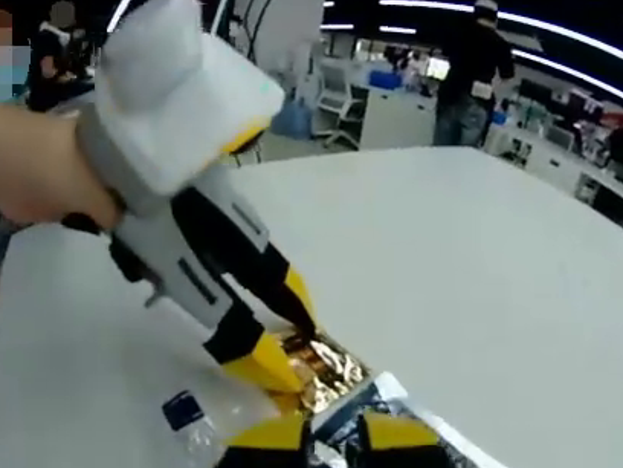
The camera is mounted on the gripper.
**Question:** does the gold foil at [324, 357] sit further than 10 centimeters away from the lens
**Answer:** Yes

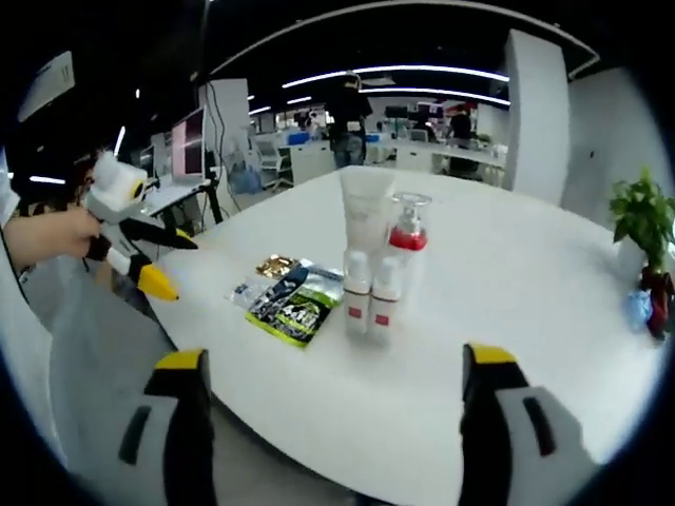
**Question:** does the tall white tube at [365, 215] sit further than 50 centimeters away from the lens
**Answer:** No

